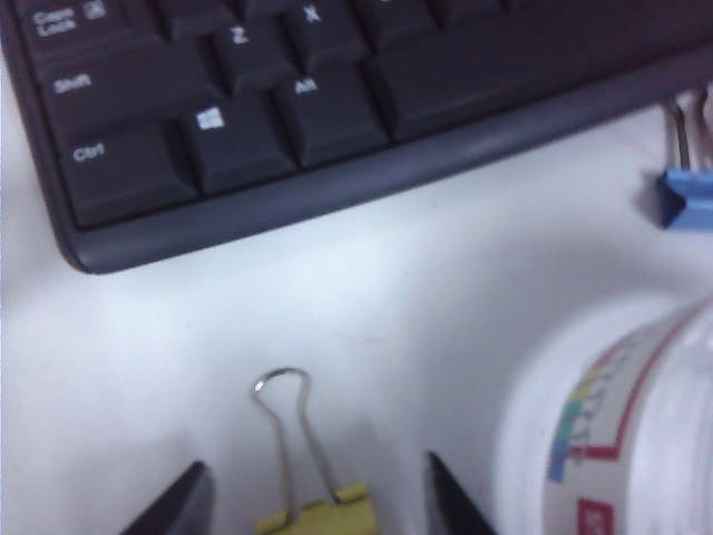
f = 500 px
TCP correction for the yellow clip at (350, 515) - Right: 0.01 m; down: 0.02 m
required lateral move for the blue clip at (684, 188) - Right
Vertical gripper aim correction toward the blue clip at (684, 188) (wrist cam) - Up
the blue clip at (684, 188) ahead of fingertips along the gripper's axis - 0.07 m
